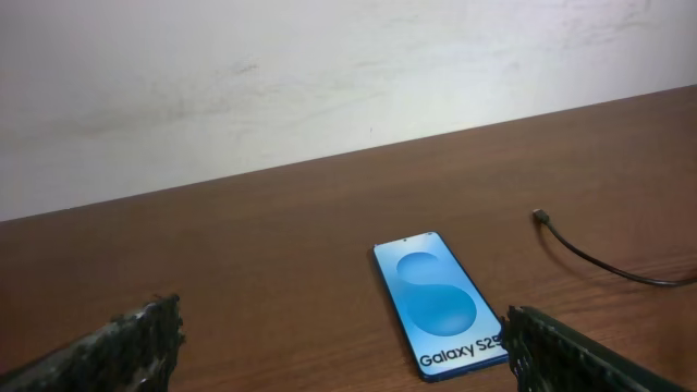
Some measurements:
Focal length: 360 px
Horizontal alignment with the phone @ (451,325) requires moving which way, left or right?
right
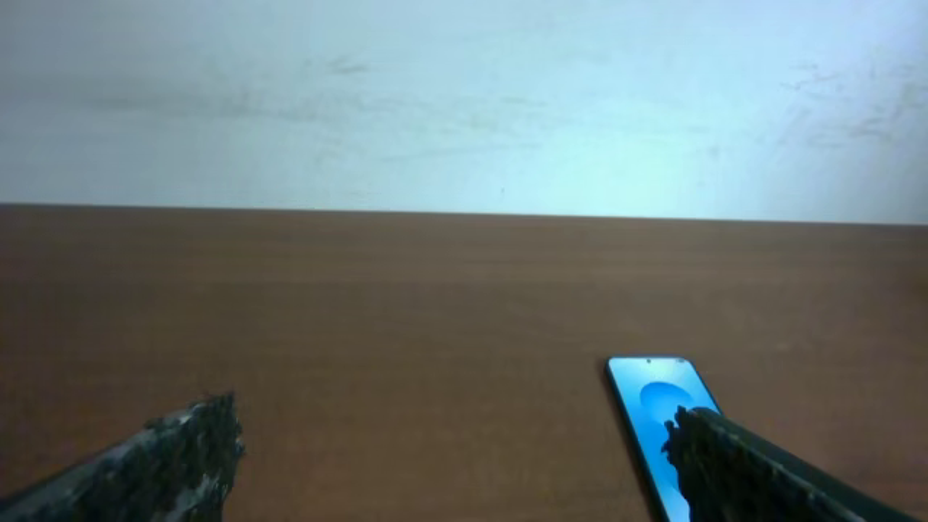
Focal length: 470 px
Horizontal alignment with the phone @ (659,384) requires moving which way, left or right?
right
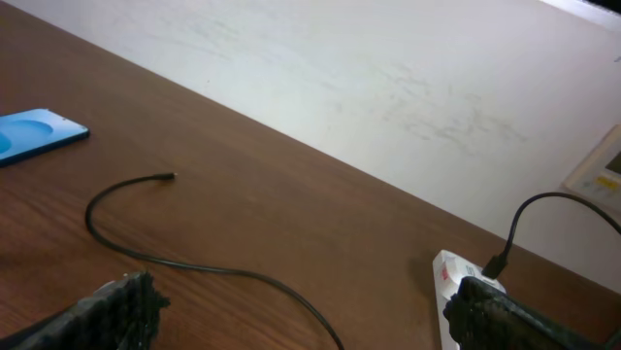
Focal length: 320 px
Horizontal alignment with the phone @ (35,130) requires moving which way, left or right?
left
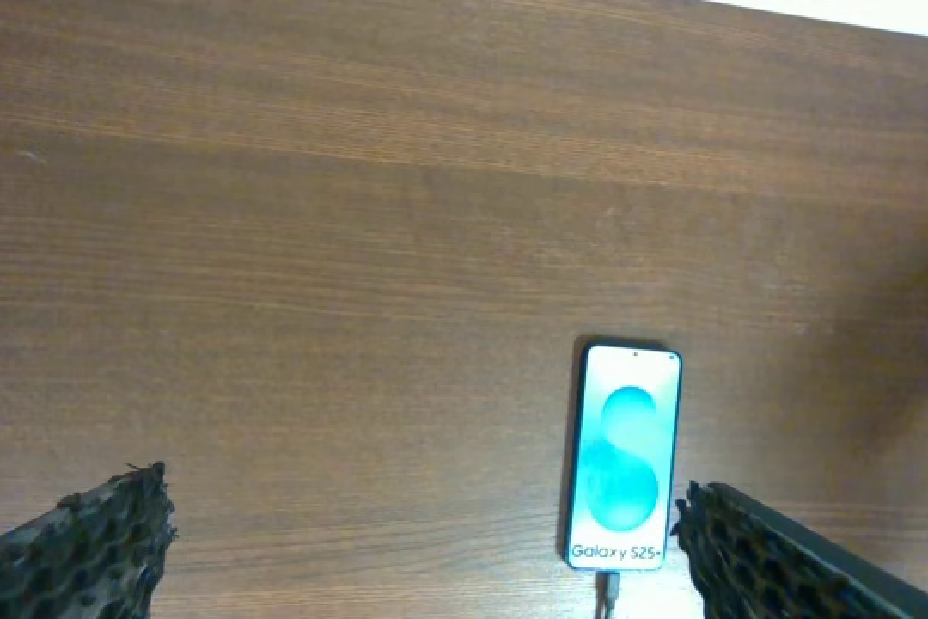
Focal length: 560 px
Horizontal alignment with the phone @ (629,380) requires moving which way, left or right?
right
